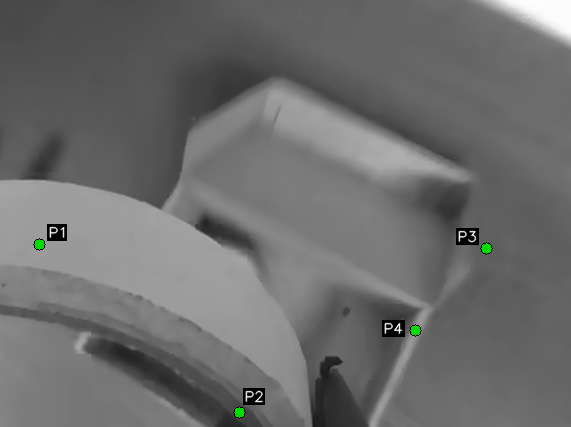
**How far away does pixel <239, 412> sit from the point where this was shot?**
7.3 cm

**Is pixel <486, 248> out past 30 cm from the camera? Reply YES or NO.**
YES

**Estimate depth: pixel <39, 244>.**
6.8 cm

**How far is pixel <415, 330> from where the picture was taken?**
34.5 cm

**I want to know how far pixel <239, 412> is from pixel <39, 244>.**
3.5 cm

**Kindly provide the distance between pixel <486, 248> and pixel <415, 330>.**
15.4 cm

